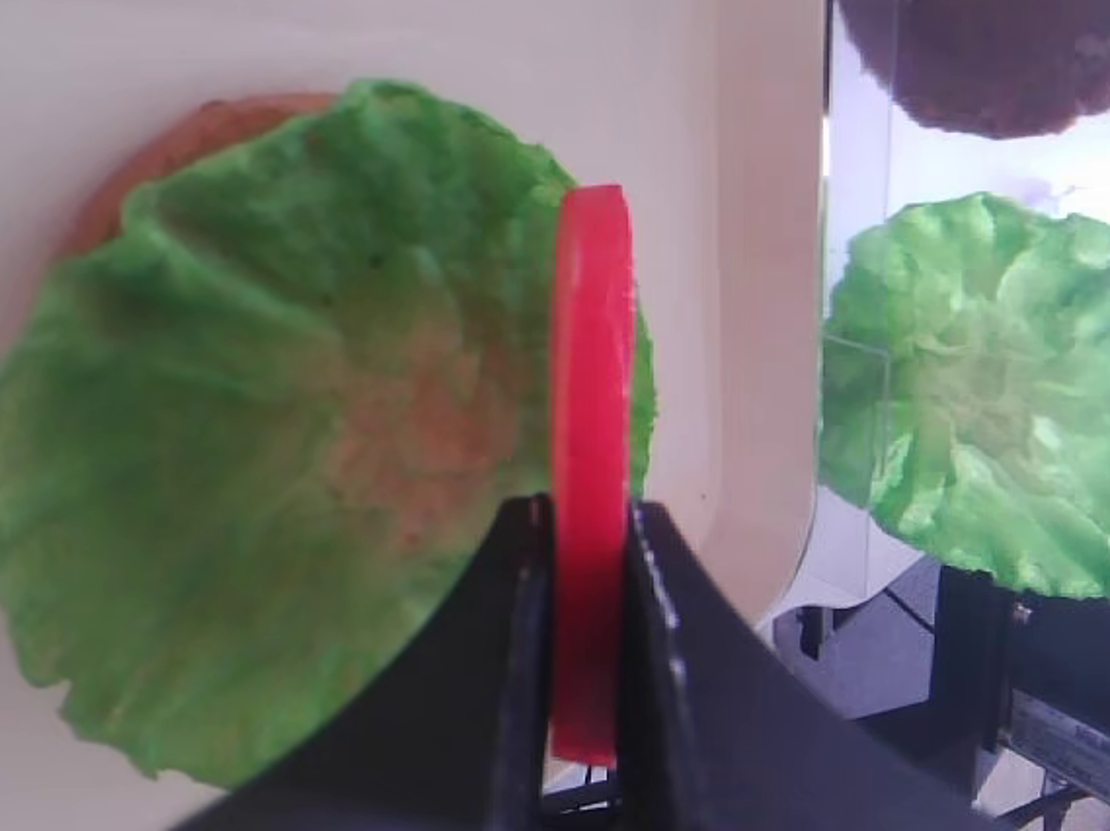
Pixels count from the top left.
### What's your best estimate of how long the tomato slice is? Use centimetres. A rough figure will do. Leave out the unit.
7

